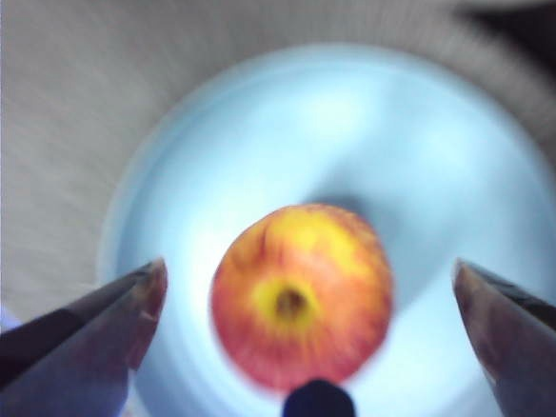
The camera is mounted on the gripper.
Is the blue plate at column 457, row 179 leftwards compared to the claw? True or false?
False

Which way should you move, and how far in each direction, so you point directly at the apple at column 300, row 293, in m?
Left by 0.004 metres, then down by 0.008 metres

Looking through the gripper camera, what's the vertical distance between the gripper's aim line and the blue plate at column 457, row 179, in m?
Up by 0.003 metres

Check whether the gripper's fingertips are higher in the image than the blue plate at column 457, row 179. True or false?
False

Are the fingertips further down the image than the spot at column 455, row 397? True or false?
False

